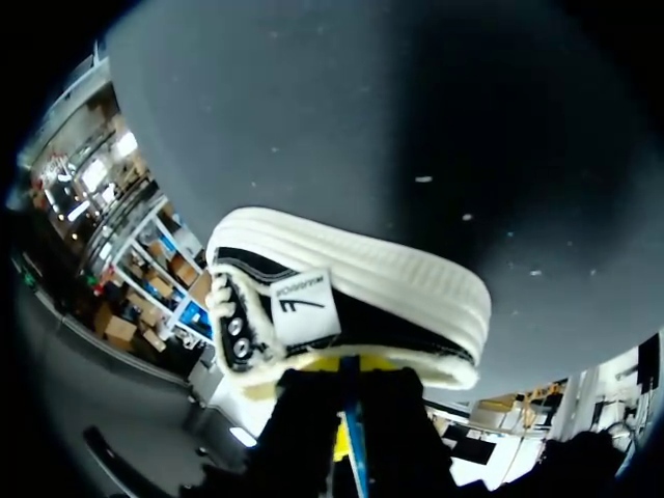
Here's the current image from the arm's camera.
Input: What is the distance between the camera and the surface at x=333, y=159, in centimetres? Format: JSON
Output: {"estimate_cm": 8.7}
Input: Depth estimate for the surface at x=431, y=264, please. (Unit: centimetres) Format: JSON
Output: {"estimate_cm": 9.9}
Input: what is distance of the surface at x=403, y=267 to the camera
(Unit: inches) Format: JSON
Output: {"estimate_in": 4.0}
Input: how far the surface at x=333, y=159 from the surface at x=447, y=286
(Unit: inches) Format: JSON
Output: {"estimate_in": 3.0}
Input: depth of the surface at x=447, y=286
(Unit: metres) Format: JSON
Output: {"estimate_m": 0.092}
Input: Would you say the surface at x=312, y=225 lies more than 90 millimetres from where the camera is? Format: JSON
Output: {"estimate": true}
